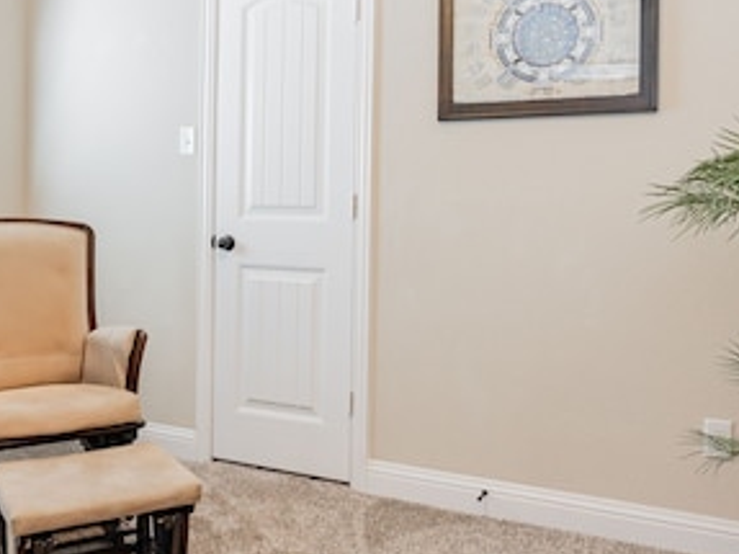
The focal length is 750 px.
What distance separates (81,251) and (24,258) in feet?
0.71

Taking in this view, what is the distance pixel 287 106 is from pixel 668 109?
1.36 metres

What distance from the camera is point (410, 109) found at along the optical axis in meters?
2.76

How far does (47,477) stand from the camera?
1944mm

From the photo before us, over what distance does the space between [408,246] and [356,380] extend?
554 mm

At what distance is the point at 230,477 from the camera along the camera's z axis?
2.99 m

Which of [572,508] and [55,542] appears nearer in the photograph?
[55,542]

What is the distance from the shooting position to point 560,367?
266cm

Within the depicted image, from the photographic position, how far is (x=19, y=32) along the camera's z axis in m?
3.33

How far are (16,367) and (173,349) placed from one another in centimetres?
74

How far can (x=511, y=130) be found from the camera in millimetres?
2648

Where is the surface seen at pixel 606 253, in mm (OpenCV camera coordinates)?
(760, -86, 2577)

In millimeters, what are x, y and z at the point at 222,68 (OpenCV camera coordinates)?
(-623, -876, 3017)

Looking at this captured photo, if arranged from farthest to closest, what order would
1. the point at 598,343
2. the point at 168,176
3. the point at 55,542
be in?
the point at 168,176 → the point at 598,343 → the point at 55,542

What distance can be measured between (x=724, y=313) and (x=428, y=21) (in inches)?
54.0

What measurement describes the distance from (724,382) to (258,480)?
1669 millimetres

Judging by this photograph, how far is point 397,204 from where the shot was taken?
280 centimetres

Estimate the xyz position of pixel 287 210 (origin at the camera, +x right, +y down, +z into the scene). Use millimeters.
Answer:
(-345, -275, 2986)

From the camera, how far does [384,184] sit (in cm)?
281

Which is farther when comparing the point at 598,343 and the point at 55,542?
the point at 598,343

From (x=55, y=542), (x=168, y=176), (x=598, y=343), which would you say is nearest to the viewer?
(x=55, y=542)

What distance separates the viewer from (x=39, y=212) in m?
3.41
